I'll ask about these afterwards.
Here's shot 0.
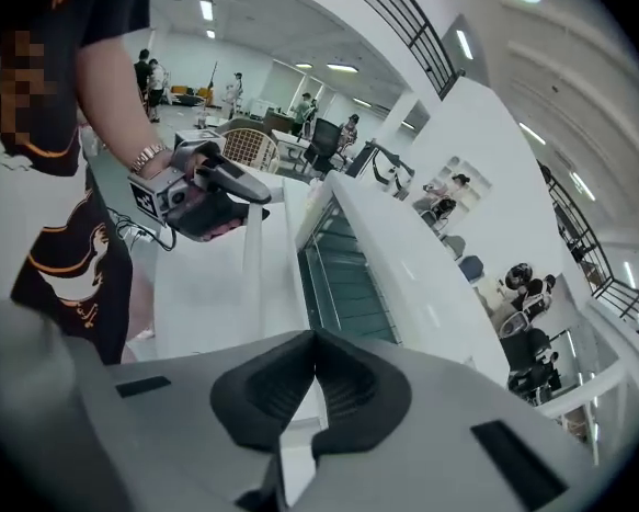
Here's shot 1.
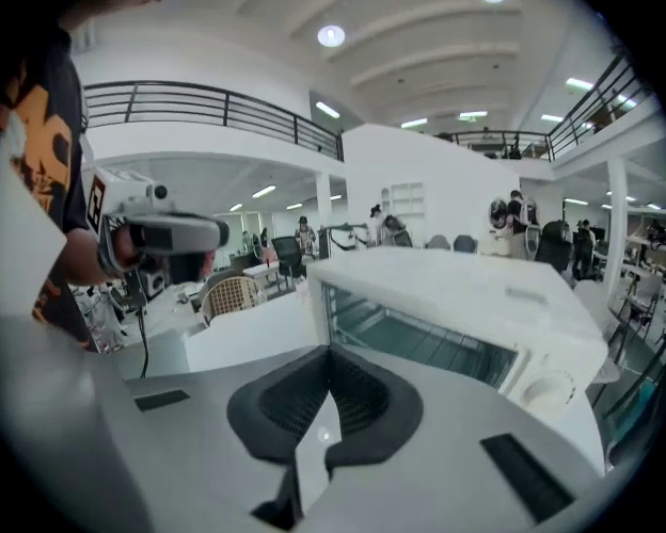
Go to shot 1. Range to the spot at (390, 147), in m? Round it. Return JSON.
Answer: {"estimate_m": 3.05}
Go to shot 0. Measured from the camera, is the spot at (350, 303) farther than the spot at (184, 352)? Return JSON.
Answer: {"estimate": true}
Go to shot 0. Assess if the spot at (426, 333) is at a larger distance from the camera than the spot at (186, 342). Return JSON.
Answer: {"estimate": false}
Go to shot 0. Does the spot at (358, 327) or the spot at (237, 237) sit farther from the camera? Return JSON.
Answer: {"estimate": "spot at (237, 237)"}
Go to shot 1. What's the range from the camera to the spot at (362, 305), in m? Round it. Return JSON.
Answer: {"estimate_m": 0.44}
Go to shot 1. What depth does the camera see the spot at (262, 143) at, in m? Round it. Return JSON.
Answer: {"estimate_m": 2.24}
